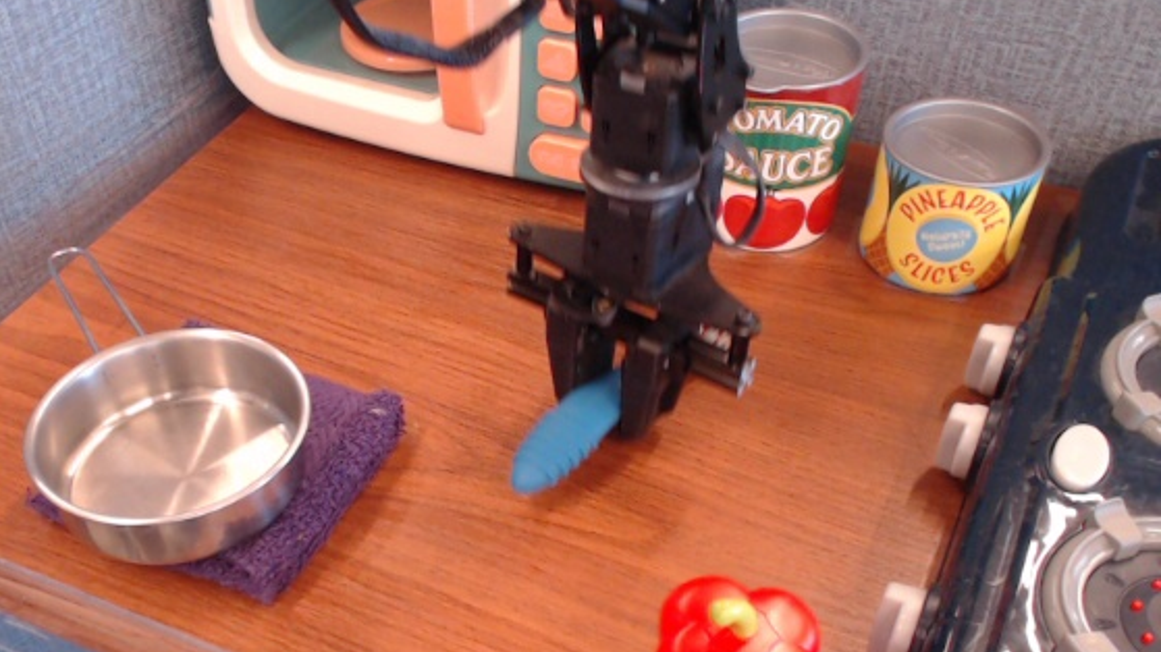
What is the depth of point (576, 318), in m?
0.459
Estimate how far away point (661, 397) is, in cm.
45.8
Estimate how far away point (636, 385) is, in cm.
46.0
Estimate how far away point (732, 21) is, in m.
0.377
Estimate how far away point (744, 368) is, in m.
0.439
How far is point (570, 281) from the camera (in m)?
0.463
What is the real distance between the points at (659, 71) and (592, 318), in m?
0.104
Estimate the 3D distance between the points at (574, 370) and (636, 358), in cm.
3.4
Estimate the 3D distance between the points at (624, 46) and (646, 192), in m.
0.046
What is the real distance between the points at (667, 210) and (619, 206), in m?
0.016
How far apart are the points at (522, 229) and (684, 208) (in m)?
0.067
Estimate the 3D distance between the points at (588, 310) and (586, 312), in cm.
0.1
